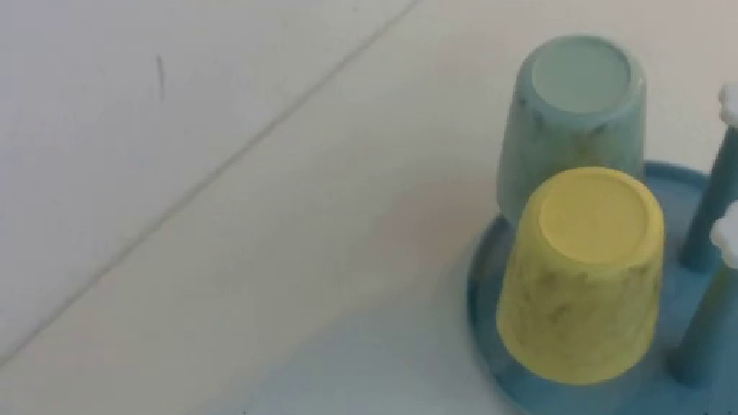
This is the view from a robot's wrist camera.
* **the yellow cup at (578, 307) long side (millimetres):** 102
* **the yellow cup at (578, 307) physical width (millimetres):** 67
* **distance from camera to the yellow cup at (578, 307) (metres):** 0.370
